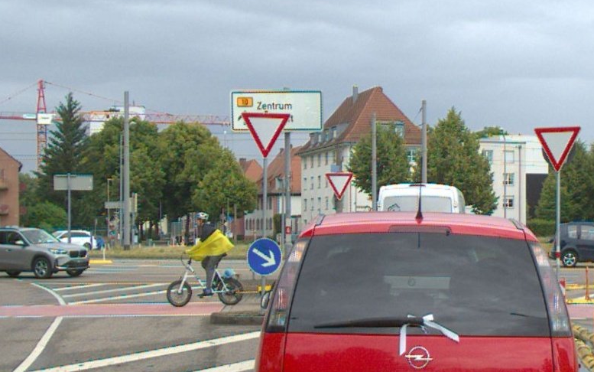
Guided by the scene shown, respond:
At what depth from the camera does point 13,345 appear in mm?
18258

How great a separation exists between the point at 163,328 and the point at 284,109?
6.34 m

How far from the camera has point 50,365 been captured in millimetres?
15057

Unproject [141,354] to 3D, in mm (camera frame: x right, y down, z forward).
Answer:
(-1970, 2064, 16082)

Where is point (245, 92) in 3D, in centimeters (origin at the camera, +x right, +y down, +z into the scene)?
(-102, -179, 2508)

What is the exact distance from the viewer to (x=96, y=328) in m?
20.8

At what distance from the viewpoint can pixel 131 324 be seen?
2141 centimetres

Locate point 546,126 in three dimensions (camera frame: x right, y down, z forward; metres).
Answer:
(4.24, -0.97, 20.73)

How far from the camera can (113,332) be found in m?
19.8

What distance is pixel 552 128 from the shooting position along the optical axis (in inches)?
812

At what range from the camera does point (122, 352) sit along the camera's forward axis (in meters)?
16.5

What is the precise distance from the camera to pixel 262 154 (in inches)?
807

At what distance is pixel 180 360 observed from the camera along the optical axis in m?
15.1
